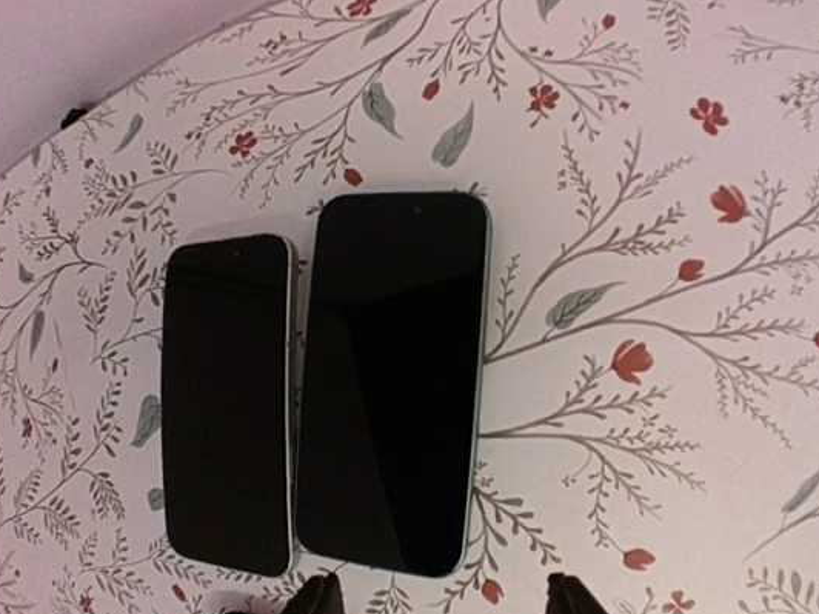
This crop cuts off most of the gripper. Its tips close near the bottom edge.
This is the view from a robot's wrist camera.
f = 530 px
Input: how far do I still have to push forward to be even with the phone at (401, 260)
In cm, please.
Output: 12.7 centimeters
Input: Gripper needs to face the phone at (401, 260). What's the shift across and up/down, in cm?
Output: 1.6 centimeters left, 2.8 centimeters up
